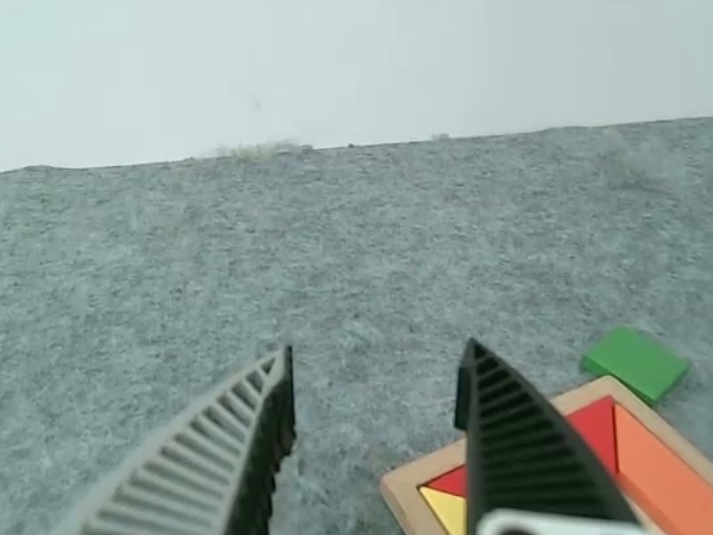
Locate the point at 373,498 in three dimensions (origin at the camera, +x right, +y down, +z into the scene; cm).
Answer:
(0.6, 8.5, 22.4)

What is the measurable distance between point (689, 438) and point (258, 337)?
0.190 metres

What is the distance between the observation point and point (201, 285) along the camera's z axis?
0.318 meters

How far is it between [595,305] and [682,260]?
0.240 feet

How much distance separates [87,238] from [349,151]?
0.189m

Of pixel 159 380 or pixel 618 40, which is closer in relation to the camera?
pixel 159 380

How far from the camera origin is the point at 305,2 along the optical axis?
386mm

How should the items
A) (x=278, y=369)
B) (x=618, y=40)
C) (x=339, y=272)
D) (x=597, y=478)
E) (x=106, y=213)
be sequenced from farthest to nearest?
(x=618, y=40), (x=106, y=213), (x=339, y=272), (x=278, y=369), (x=597, y=478)

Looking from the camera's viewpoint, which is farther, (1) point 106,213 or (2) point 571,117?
(2) point 571,117

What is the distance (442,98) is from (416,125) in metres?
0.026

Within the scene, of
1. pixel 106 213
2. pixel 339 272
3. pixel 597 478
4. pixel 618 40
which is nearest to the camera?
pixel 597 478

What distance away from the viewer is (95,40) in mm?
373

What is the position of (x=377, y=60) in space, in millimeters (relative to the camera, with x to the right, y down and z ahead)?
(15, -143, 418)

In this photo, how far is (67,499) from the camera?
221mm

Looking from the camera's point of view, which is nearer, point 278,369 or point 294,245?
point 278,369

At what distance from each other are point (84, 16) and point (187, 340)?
218mm

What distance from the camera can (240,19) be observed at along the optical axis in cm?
38.4

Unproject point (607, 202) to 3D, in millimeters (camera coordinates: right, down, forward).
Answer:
(161, -42, 389)

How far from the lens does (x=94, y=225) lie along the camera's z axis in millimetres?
360

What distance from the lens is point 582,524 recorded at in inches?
3.06

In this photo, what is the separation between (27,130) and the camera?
0.396m

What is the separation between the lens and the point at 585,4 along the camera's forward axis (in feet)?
1.399

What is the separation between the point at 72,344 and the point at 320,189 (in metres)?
0.181
